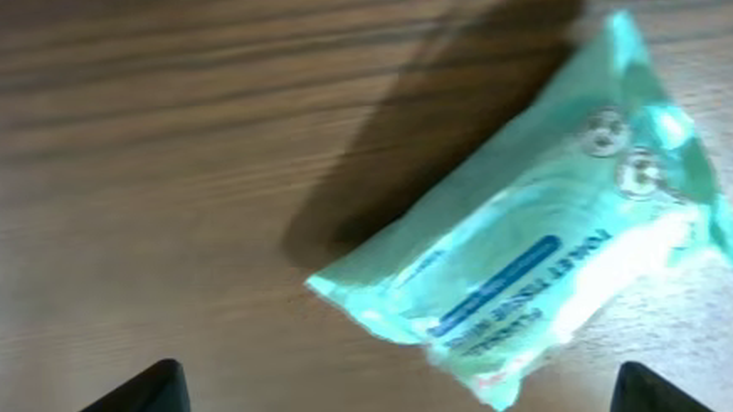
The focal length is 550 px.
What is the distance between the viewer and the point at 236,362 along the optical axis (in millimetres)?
218

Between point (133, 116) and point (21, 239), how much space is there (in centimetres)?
6.1

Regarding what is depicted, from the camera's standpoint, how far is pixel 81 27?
0.511ft

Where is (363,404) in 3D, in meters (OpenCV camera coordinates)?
(-0.001, 0.084, 0.234)

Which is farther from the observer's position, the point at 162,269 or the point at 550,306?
the point at 162,269

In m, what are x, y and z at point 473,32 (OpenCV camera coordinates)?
(0.033, -0.053, 0.163)

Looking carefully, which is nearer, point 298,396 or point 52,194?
point 52,194

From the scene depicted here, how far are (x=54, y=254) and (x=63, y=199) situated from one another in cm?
2.2

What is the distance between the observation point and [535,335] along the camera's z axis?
0.155m

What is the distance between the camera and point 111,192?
18.0 centimetres

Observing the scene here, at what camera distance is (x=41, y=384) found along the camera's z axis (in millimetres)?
216

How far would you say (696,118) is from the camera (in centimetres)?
18.1

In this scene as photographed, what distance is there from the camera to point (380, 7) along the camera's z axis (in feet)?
0.518

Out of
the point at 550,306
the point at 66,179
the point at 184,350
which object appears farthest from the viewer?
the point at 184,350

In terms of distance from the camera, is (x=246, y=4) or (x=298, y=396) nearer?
(x=246, y=4)

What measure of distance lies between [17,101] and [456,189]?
5.26 inches

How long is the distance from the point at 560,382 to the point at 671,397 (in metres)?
0.175

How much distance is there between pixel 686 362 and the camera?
0.238 m

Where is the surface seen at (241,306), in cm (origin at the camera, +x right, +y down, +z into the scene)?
(-4.6, 3.7, 20.6)

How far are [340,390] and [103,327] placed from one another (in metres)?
0.095

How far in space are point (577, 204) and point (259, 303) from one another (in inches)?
4.74

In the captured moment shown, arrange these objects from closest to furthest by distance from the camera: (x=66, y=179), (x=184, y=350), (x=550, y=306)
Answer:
(x=550, y=306), (x=66, y=179), (x=184, y=350)

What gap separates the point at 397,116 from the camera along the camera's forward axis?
174mm
